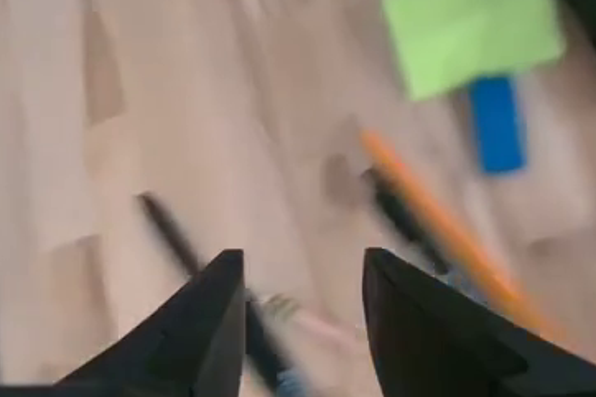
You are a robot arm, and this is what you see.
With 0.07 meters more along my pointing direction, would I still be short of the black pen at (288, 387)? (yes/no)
yes
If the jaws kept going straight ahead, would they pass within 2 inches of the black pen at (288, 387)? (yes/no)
no
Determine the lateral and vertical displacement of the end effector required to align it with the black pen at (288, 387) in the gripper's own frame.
right 0.003 meters, then down 0.137 meters
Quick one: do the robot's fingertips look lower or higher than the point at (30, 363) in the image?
higher
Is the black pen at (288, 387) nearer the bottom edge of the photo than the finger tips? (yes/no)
yes
